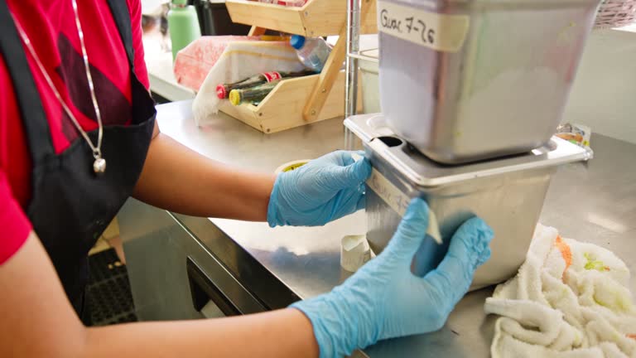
The distance from the camera to the point at (51,145) is 55.3 cm.
Looking at the blue latex glove at (319,191) and the point at (436,222), the one further back is the blue latex glove at (319,191).
Between the white label tape on metal pan at (399,200) and the wooden crate at (289,104), the greater distance from the camera belongs to the wooden crate.
The straight-line distance between the blue latex glove at (319,191) and the white label tape on metal pan at (399,200) is 13.5 cm.
Measured from the camera, the point at (340,226) sits behind the container lid at (445,171) by 21.4 cm.
